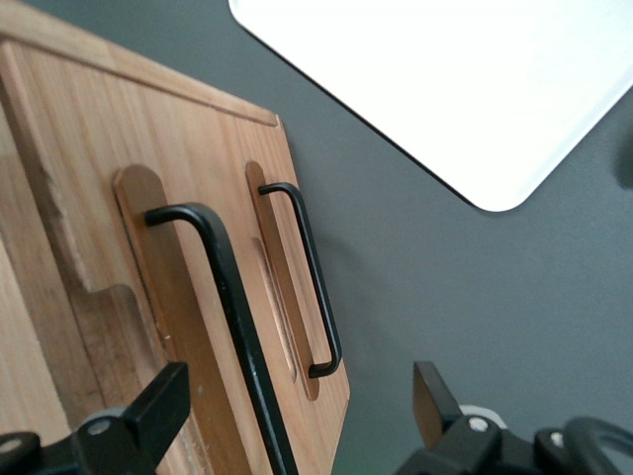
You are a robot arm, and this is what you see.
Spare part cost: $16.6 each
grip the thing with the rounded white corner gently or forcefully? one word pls Gently
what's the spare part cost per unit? The spare part costs $16.6 each.
Camera-to-cabinet located at (149, 298) range in cm? Number only. 16.3
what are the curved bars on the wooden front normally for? They're handles for gripping and moving the part they're attached to.
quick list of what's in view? wooden cabinet or box, black handles, white panel, gripper jaws, grey surface
